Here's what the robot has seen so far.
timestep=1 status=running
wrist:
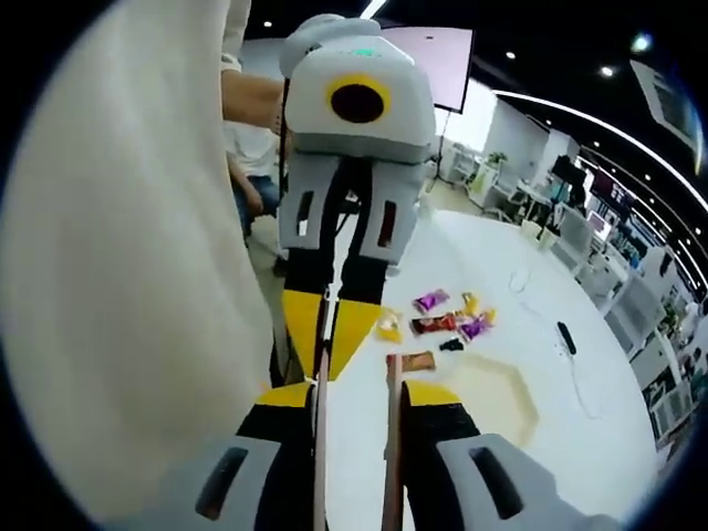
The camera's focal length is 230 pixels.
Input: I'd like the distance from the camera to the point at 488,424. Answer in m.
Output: 0.276
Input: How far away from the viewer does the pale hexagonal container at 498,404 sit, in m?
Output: 0.304
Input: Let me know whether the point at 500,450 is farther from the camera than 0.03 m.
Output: Yes
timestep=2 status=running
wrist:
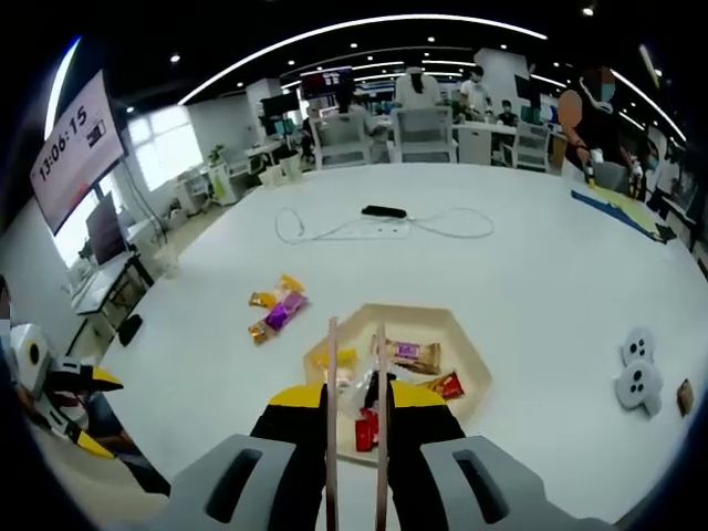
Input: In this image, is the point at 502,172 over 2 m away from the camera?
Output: No
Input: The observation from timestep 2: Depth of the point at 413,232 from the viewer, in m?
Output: 0.492
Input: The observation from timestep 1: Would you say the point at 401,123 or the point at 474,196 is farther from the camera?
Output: point at 474,196
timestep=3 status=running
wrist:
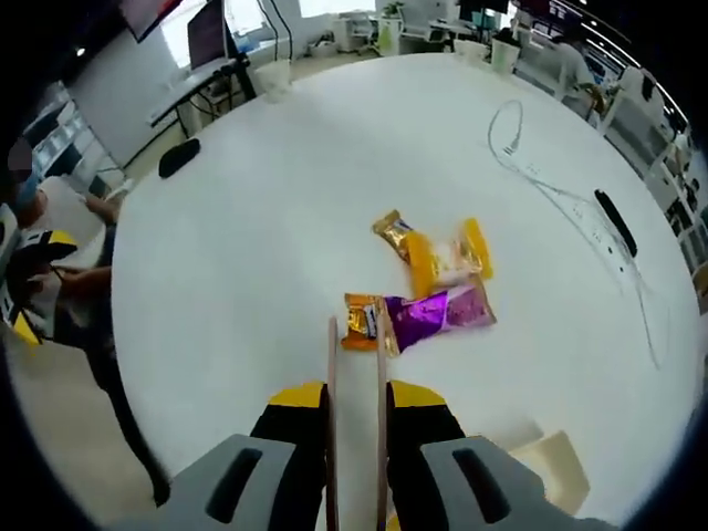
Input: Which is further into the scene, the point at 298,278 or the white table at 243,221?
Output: white table at 243,221
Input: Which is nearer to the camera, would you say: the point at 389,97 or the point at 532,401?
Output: point at 532,401
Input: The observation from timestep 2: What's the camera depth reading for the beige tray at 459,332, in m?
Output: 0.263
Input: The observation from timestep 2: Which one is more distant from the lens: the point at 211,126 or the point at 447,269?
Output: point at 211,126
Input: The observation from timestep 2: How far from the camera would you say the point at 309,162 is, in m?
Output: 3.939
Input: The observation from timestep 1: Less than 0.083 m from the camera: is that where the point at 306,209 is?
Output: No
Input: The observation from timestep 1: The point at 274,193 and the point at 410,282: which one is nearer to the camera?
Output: point at 410,282
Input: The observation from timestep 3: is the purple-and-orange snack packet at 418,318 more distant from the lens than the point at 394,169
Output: No
